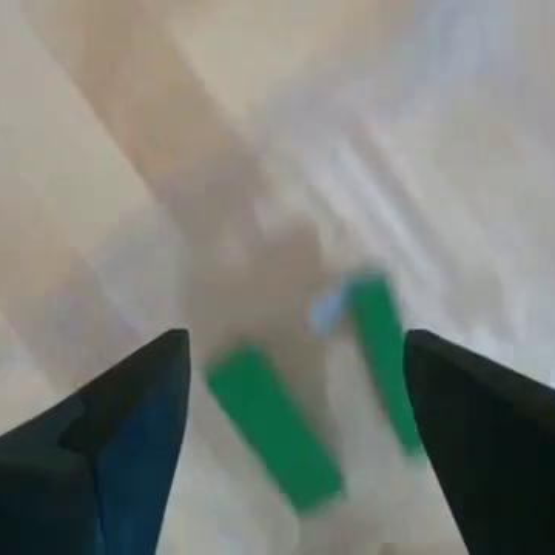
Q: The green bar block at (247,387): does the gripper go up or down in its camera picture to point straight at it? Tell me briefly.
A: In the picture, down.
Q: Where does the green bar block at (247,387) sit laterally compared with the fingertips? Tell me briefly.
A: 0.7 cm left, roughly.
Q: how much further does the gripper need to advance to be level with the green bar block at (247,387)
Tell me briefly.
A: About 8.8 cm.
